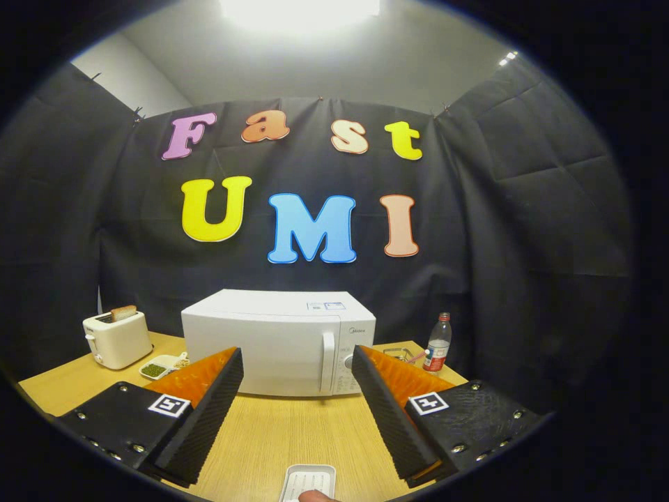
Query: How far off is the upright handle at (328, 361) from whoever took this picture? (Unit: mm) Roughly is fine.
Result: It's 387 millimeters away.
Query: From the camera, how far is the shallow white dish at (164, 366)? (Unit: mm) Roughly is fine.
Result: 419 millimeters from the camera.
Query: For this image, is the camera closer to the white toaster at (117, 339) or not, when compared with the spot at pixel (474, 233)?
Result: yes
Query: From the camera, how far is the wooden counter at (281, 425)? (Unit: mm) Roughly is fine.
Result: Looks like 297 millimeters.
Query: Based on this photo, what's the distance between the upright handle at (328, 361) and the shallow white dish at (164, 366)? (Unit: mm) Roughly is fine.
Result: I get 471 millimeters.
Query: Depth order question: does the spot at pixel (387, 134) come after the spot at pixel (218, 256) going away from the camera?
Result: yes
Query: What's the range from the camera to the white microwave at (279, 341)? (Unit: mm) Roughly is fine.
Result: 383 millimeters, roughly.
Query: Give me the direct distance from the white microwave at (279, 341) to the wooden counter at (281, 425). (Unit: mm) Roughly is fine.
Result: They're about 202 millimeters apart.
